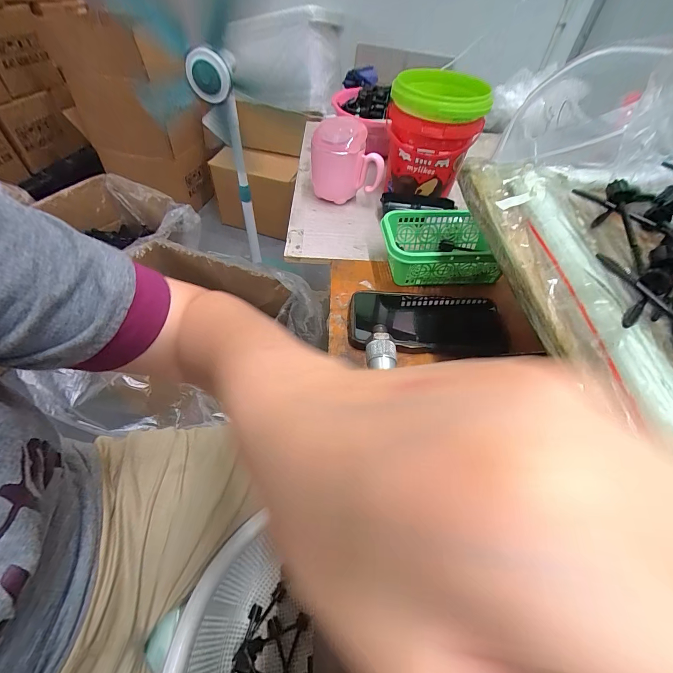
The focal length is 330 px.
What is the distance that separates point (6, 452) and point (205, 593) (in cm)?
28.0

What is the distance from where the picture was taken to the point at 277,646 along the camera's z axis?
1.345 ft

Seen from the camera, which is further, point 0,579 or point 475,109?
point 475,109

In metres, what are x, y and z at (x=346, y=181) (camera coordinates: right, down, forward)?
(0.015, -0.235, 0.500)

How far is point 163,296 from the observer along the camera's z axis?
22.5cm

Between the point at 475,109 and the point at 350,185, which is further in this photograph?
the point at 350,185

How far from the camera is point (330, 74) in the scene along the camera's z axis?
4.074 ft

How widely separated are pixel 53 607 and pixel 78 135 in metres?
2.51

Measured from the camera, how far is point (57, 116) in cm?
185.2

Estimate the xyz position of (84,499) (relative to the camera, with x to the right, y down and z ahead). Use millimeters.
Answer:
(-240, 155, 316)

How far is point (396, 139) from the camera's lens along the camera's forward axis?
1.565 feet

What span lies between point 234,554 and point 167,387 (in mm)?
379

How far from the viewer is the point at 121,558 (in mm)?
322

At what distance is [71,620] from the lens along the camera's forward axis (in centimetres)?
26.6

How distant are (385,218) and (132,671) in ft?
1.75

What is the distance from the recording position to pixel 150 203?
1064 millimetres

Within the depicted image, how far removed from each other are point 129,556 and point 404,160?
582 mm

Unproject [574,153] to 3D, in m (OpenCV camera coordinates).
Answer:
(0.250, -0.192, 0.348)

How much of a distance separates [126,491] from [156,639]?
18.8cm

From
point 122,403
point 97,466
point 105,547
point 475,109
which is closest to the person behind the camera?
point 105,547

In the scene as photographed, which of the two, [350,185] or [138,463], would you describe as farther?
[350,185]

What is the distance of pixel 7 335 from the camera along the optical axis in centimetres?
17.0

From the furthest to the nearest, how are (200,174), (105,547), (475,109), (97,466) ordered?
(200,174)
(475,109)
(97,466)
(105,547)
